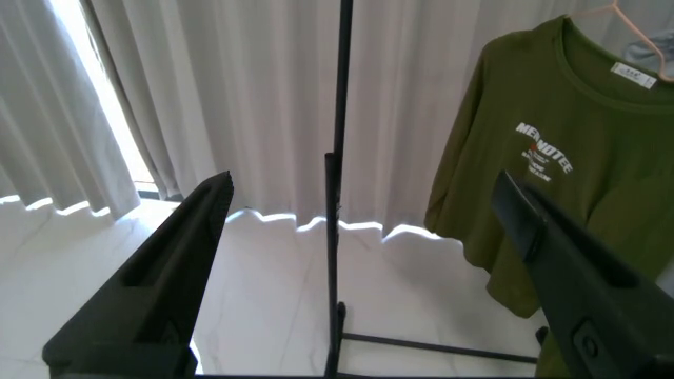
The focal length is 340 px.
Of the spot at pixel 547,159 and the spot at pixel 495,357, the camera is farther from the spot at pixel 495,357.
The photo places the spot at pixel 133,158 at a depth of 163 centimeters.
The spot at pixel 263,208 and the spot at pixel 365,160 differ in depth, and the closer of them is the spot at pixel 365,160.
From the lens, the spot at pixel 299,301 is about 130 centimeters away.
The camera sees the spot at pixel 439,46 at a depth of 116 centimeters.
